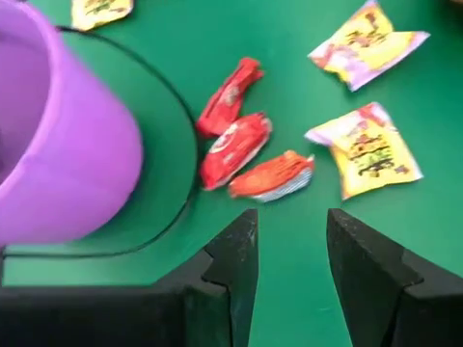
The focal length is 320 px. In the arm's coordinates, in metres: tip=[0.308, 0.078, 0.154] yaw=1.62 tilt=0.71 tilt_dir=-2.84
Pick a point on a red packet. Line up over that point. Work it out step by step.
Red packet: at (220, 114)
Going straight down, the gripper lands at: (317, 255)
Gap right in the image ~ -0.080 m
Gap up in the image ~ 0.124 m
Image right, in the arm's axes = (cos(yaw), sin(yaw)) = (cos(1.62), sin(1.62)) = (-0.049, 0.999)
Image up, in the arm's axes = (-sin(yaw), cos(yaw)) = (-0.999, -0.049)
Move = gap right * image right + gap up * image up = -0.080 * (-0.049, 0.999) + 0.124 * (-0.999, -0.049) = (-0.120, -0.086) m
Target = tip + move = (0.308, 0.078) + (-0.120, -0.086) = (0.188, -0.008) m
Length of the move = sqrt((-0.120)**2 + (-0.086)**2) = 0.148 m
Lined up before moving (within 0.02 m)? 0.148 >= 0.02, so no
